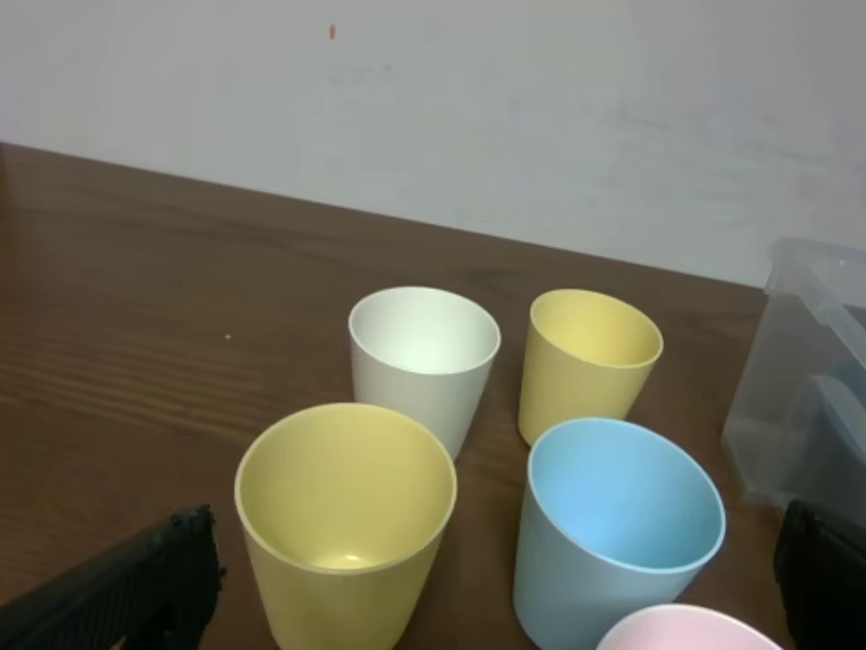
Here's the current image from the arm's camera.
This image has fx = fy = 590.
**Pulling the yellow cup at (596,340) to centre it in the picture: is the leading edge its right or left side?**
left

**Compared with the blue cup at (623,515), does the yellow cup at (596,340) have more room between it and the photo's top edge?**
no

